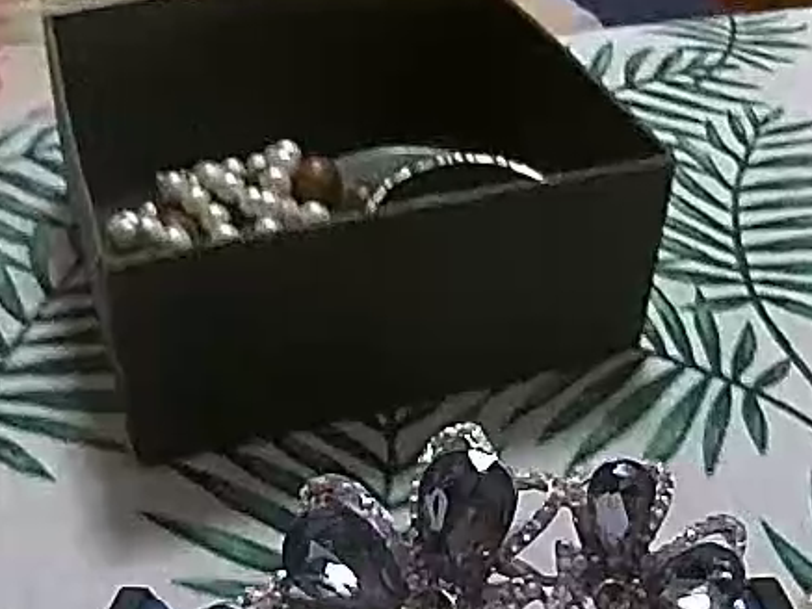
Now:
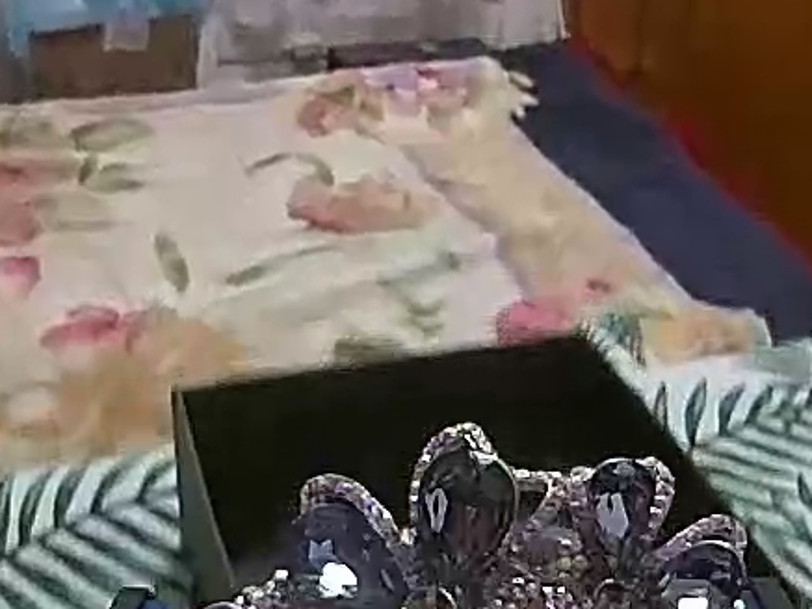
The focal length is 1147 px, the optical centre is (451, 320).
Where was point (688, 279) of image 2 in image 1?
hidden
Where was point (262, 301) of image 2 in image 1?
hidden
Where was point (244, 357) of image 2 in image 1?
hidden
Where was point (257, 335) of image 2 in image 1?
hidden
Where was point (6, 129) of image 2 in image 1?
out of view
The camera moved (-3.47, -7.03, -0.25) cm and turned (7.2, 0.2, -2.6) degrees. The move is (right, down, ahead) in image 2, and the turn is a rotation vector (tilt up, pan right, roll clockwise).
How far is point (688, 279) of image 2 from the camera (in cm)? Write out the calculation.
Same point in image 1: hidden, so can't triangulate
Depth ≈ 111.0 cm
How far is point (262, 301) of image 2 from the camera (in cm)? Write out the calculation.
Same point in image 1: hidden, so can't triangulate
Depth ≈ 100.1 cm
